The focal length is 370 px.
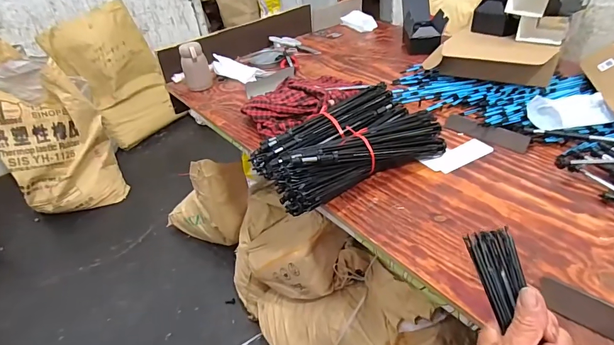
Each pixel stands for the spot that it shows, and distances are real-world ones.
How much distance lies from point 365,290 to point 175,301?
0.89 m

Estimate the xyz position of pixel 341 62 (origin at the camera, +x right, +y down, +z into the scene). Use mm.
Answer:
(118, -380, 1269)

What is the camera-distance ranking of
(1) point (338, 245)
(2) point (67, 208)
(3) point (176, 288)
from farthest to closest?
(2) point (67, 208) → (3) point (176, 288) → (1) point (338, 245)

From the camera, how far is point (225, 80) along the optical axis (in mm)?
1247

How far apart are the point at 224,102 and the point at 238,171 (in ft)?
1.07

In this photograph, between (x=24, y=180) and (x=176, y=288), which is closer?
(x=176, y=288)

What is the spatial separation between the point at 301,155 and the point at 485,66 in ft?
1.96

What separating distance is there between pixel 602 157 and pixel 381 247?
18.06 inches

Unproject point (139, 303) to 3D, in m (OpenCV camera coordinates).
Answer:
(-0.685, 0.536, 1.505)

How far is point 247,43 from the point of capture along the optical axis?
1466 millimetres

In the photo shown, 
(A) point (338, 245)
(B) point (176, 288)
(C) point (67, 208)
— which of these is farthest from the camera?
(C) point (67, 208)

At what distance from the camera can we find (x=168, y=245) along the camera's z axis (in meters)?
1.75

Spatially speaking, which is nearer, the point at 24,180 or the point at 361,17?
the point at 361,17

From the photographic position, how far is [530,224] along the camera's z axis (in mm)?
602

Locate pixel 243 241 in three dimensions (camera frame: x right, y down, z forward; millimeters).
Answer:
(-222, 240, 1281)

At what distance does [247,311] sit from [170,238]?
642mm

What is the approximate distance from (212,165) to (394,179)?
76.5 cm

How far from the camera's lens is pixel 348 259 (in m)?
0.94

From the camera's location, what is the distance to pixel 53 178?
197.3 cm

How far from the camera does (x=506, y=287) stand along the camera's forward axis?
33.0 cm

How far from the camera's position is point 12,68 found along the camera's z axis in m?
1.88

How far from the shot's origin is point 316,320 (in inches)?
39.55

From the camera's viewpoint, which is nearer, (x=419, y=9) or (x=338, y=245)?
(x=338, y=245)
